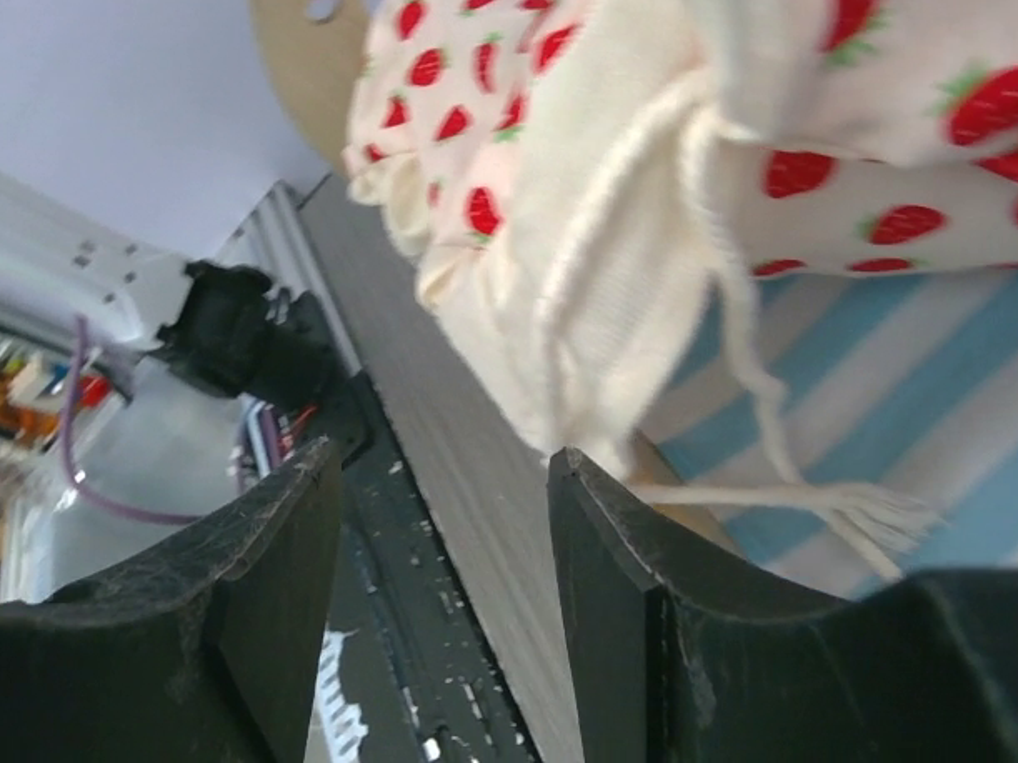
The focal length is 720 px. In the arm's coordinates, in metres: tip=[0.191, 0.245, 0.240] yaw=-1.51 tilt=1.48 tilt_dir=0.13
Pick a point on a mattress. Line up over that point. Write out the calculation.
Mattress: at (978, 380)
Going straight down, the gripper lands at: (709, 607)
Error right in the picture ≈ 0.098 m
Error up in the picture ≈ 0.049 m
Picture right, in the arm's axes = (cos(yaw), sin(yaw)) = (cos(-1.51), sin(-1.51)) = (0.061, -0.998)
Picture up, in the arm's axes = (-sin(yaw), cos(yaw)) = (0.998, 0.061)
Move = error right · picture right + error up · picture up = 0.098 · (0.061, -0.998) + 0.049 · (0.998, 0.061) = (0.055, -0.095) m
New position = tip + move = (0.191, 0.245) + (0.055, -0.095) = (0.246, 0.150) m
Distance to move = √(0.055² + (-0.095)²) = 0.110 m
Lined up before the move (within 0.02 m)? 0.110 ≥ 0.02, so no
